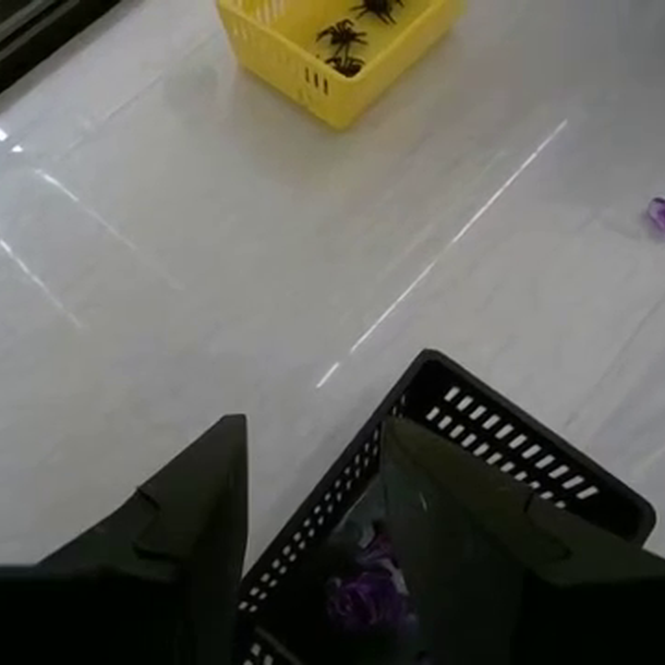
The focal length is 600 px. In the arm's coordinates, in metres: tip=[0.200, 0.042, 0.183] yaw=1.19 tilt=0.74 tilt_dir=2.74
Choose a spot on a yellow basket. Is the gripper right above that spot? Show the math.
Yellow basket: pixel (263, 52)
Spot straight below the gripper: (285, 519)
Error right in the picture ≈ -0.007 m
Error up in the picture ≈ 0.263 m
Picture right, in the arm's axes = (cos(yaw), sin(yaw)) = (cos(1.19), sin(1.19)) = (0.372, 0.928)
Picture up, in the arm's axes = (-sin(yaw), cos(yaw)) = (-0.928, 0.372)
Move = error right * picture right + error up * picture up = -0.007 * (0.372, 0.928) + 0.263 * (-0.928, 0.372) = (-0.247, 0.091) m
New position = tip + move = (0.200, 0.042) + (-0.247, 0.091) = (-0.047, 0.133) m
Distance to move = sqrt((-0.247)^2 + 0.091^2) = 0.263 m
Lined up (within 0.02 m)? 0.263 >= 0.02, so no
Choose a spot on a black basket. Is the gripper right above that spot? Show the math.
Black basket: pixel (438, 396)
Spot straight below the gripper: (285, 519)
Error right in the picture ≈ 0.071 m
Error up in the picture ≈ 0.056 m
Picture right, in the arm's axes = (cos(yaw), sin(yaw)) = (cos(1.19), sin(1.19)) = (0.372, 0.928)
Picture up, in the arm's axes = (-sin(yaw), cos(yaw)) = (-0.928, 0.372)
Move = error right * picture right + error up * picture up = 0.071 * (0.372, 0.928) + 0.056 * (-0.928, 0.372) = (-0.026, 0.087) m
New position = tip + move = (0.200, 0.042) + (-0.026, 0.087) = (0.174, 0.129) m
Distance to move = sqrt((-0.026)^2 + 0.087^2) = 0.091 m
Lined up (within 0.02 m)? 0.091 >= 0.02, so no
